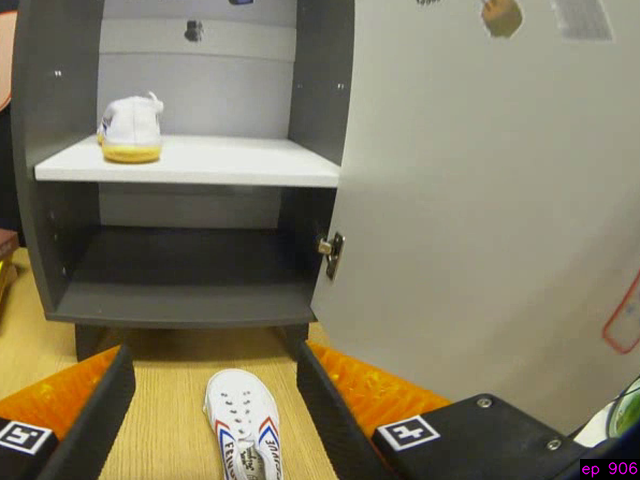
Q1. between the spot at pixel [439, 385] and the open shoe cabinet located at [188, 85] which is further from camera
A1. open shoe cabinet located at [188, 85]

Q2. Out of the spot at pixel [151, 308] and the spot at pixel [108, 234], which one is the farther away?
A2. spot at pixel [108, 234]

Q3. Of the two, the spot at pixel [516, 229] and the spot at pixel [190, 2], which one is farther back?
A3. spot at pixel [190, 2]

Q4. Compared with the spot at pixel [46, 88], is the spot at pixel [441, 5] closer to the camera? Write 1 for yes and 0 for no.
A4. 1

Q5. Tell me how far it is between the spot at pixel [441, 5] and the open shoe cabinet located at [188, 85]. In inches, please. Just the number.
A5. 17.9

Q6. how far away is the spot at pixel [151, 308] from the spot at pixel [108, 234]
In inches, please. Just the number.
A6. 8.7

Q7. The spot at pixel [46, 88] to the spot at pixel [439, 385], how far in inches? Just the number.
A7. 19.3

